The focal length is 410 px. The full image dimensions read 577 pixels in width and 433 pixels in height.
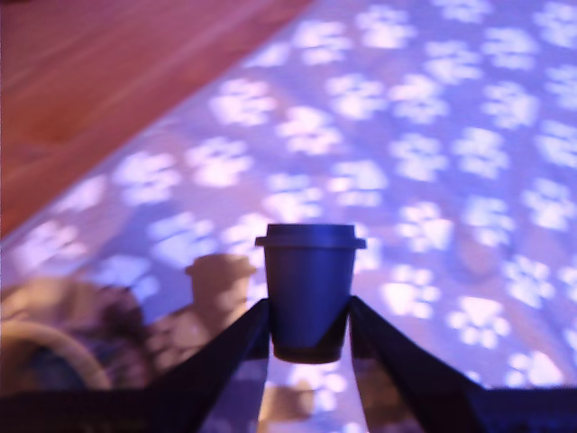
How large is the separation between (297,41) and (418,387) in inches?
9.35

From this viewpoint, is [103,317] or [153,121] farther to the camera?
[153,121]

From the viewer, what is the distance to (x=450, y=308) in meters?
0.242

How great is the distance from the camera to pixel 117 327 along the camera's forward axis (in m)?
0.227

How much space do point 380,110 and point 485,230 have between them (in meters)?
0.099

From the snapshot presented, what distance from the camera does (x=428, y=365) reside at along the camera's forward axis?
84 millimetres

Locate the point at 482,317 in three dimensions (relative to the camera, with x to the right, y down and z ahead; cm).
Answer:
(11.4, 5.8, 24.3)

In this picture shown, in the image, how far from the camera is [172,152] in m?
0.244

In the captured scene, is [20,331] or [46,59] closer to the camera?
[20,331]

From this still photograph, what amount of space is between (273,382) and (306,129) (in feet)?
0.494

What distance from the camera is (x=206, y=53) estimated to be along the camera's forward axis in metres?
0.259

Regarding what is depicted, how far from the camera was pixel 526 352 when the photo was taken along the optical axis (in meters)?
0.241

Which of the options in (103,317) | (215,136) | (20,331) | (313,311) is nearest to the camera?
(313,311)

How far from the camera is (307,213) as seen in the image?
9.63 inches

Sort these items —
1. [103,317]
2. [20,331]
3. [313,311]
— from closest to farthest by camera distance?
[313,311] → [20,331] → [103,317]

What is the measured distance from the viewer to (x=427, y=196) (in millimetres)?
252

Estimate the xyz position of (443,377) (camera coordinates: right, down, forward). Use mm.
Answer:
(29, 31, 79)

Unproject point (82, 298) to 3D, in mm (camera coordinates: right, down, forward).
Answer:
(-116, 43, 227)

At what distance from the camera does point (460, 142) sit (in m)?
0.260

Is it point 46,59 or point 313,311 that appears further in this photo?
point 46,59

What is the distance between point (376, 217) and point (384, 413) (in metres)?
0.168

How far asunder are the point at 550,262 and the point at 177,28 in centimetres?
27.5

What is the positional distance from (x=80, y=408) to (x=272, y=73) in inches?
9.21
